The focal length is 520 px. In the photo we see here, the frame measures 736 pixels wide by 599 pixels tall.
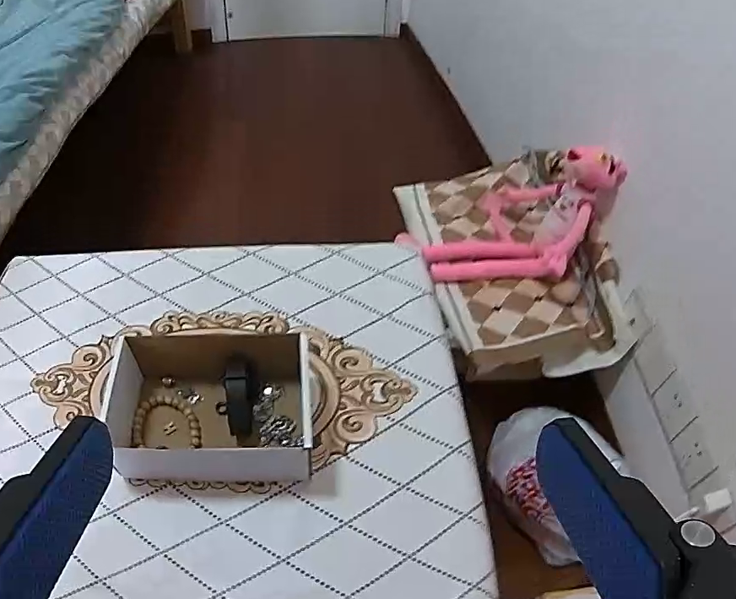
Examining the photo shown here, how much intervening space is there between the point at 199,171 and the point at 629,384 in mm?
1335

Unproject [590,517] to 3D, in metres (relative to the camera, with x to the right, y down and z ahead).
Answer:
(0.044, 0.043, 0.089)

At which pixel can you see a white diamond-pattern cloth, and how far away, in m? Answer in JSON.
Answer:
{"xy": [243, 587], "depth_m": 0.384}

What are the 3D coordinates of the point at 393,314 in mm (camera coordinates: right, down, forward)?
(30, 18, 601)

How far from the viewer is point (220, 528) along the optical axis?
1.370 ft

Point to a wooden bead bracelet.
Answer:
[163,422]

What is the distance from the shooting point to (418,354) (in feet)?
1.848

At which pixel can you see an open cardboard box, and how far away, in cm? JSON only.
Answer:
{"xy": [209, 465], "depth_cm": 41.5}

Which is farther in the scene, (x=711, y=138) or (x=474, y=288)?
(x=474, y=288)

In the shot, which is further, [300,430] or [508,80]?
[508,80]

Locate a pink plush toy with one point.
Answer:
(530, 224)

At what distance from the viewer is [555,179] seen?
103.7 centimetres

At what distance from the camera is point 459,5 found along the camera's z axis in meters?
1.603

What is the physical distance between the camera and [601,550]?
3.29 inches

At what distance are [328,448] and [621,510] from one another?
424 mm

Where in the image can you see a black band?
(239,389)

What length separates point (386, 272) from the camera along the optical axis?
0.645 meters

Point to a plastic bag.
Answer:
(530, 486)

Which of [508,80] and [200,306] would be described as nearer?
[200,306]

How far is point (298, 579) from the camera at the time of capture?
0.395 m

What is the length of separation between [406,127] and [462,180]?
75.9 centimetres

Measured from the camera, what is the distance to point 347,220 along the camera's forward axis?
1.418 meters

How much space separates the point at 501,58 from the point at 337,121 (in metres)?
0.678
